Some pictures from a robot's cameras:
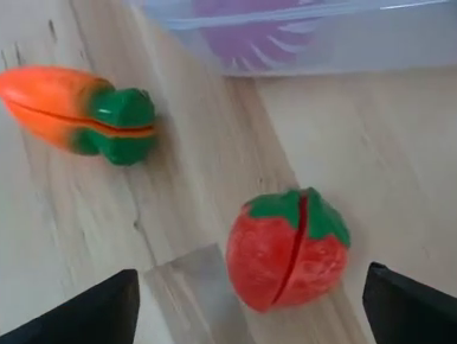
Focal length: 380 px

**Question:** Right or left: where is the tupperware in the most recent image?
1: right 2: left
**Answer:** 1

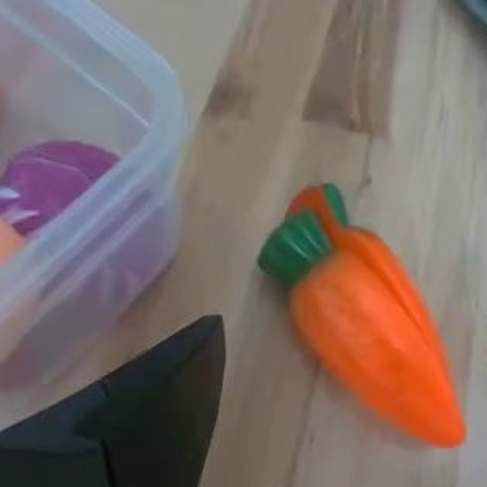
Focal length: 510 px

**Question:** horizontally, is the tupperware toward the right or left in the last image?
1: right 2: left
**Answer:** 2

